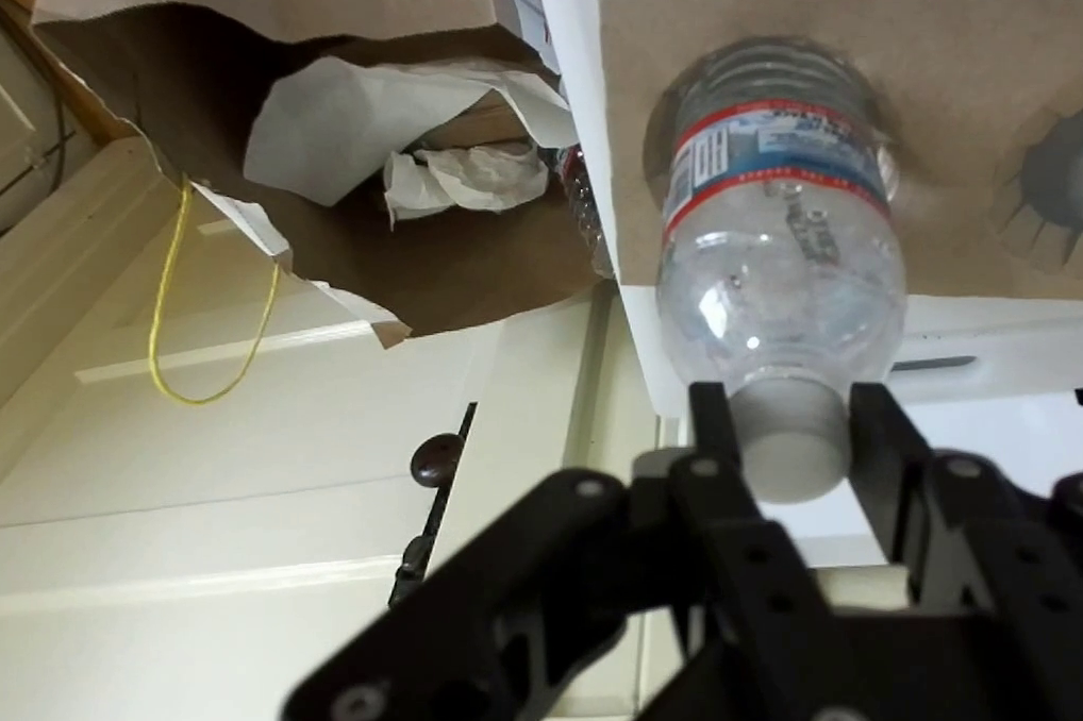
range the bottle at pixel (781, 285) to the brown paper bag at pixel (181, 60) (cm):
45
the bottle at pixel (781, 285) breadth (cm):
6
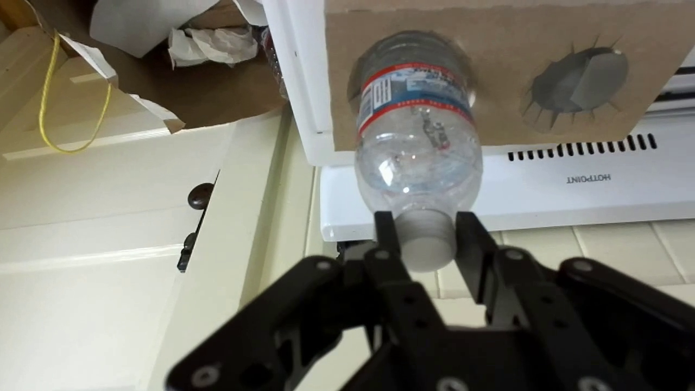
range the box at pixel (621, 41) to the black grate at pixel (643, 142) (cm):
29
